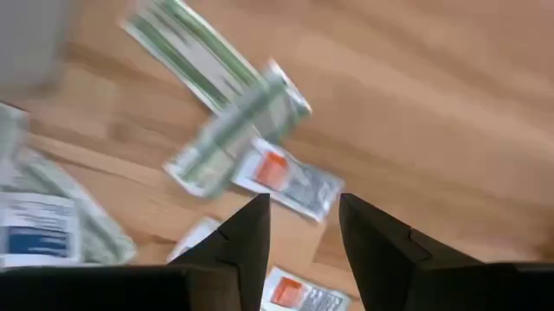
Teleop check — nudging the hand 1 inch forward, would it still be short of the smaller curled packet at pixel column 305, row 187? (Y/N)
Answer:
Y
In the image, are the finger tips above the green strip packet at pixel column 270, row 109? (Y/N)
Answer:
N.
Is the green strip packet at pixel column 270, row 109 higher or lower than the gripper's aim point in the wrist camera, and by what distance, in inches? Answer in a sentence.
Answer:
In the wrist camera image, the vertical offset of the green strip packet at pixel column 270, row 109 from the gripper's pointing line is 0.9 inches up.
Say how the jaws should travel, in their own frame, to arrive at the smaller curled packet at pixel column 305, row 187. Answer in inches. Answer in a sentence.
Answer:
The hand-frame displacement from the fingertips to the smaller curled packet at pixel column 305, row 187 is 0.1 inches to the right, 1.0 inches down and 2.6 inches forward.
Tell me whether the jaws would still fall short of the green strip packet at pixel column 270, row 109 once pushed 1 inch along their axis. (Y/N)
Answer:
Y
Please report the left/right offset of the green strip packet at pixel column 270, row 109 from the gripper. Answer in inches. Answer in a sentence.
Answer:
The lateral move that lines the hand up with the green strip packet at pixel column 270, row 109 is 0.7 inches to the left.
